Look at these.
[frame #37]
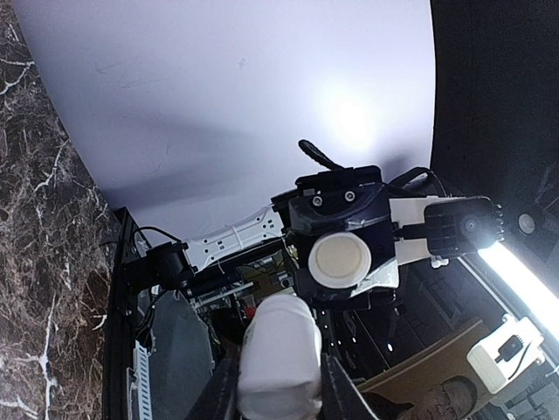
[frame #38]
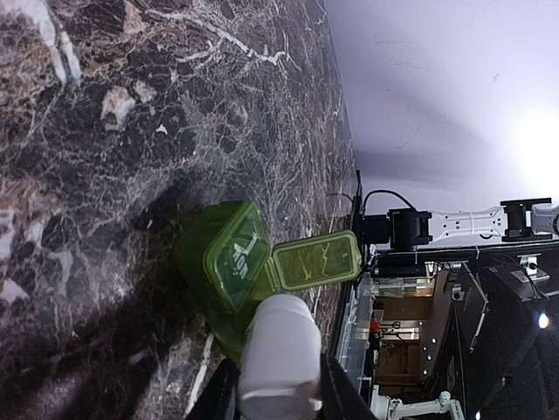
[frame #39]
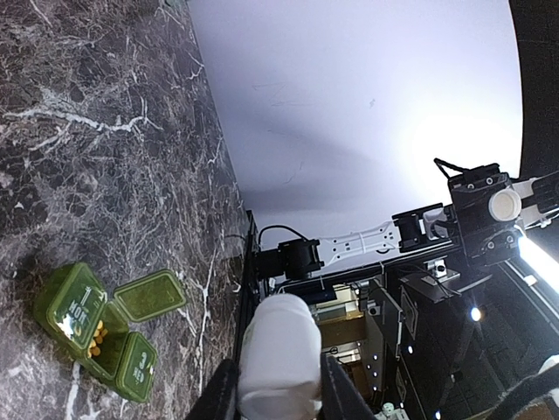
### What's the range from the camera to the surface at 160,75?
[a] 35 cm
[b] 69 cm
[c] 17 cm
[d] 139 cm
a

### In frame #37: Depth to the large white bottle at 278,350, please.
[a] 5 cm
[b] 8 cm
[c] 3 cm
b

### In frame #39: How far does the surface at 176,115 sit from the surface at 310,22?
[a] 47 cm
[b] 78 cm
a

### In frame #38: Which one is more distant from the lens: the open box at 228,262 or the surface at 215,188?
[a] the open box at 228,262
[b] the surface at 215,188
b

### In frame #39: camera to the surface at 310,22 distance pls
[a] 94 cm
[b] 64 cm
b

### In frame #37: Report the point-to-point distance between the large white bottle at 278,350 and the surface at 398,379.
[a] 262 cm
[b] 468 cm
a

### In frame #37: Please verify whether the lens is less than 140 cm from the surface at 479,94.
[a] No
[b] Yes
a

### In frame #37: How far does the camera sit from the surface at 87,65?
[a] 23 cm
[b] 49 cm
b

